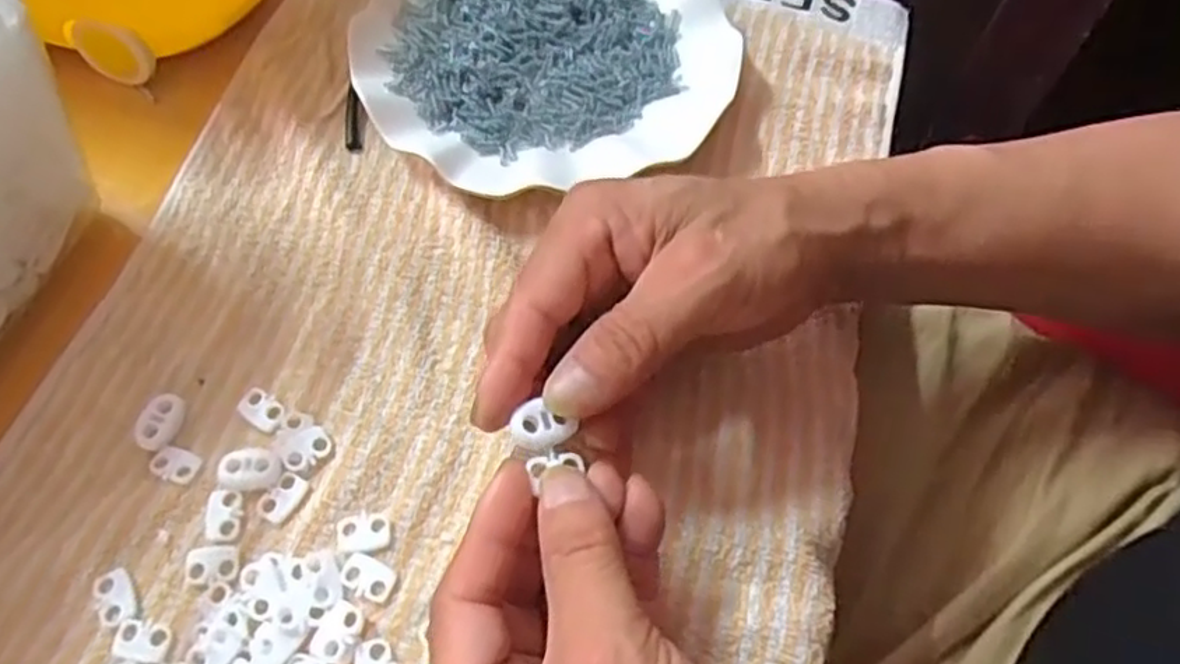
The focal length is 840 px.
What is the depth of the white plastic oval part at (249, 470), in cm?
30.9
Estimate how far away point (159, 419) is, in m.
0.318
